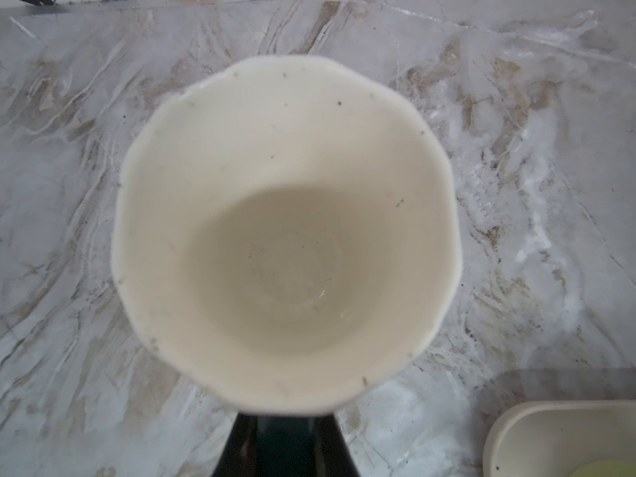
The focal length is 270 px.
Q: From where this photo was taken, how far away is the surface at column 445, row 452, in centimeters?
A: 15.8 centimeters
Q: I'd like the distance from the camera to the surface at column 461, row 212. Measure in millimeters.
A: 191 millimeters
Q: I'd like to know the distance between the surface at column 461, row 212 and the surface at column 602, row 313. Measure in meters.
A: 0.098 meters
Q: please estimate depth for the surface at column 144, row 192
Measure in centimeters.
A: 6.7 centimeters
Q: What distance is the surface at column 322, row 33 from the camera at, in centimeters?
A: 21.8 centimeters
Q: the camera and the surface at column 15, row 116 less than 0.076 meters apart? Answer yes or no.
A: No
